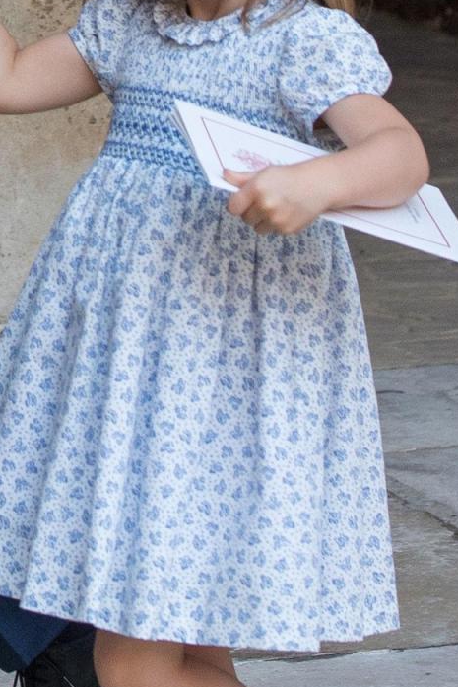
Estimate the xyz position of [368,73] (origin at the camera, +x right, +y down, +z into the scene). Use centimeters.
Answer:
(13, -25, 409)

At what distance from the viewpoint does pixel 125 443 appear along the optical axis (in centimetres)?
403

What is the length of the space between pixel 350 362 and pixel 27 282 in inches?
13.0

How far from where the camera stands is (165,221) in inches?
162

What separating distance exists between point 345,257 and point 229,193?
33cm

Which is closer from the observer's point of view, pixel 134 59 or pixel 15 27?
pixel 134 59

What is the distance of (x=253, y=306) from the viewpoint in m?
4.11

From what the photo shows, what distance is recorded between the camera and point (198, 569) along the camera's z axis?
13.2 feet

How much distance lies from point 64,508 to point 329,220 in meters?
0.40

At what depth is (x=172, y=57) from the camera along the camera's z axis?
4.25 meters

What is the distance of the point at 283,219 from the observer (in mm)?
3725

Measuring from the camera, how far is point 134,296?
13.3 ft

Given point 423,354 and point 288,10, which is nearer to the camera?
point 288,10

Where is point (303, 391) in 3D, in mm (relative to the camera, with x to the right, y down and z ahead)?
(69, 45, 4105)

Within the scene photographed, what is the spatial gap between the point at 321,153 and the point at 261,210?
270 millimetres

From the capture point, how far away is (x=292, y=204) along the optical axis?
3727mm

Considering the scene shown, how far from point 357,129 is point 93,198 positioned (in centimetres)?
31

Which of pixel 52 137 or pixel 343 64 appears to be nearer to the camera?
pixel 343 64

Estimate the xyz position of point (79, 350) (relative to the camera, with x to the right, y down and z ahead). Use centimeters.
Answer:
(-14, 1, 412)

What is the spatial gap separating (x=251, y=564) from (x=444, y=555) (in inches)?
97.8

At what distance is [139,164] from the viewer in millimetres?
4205
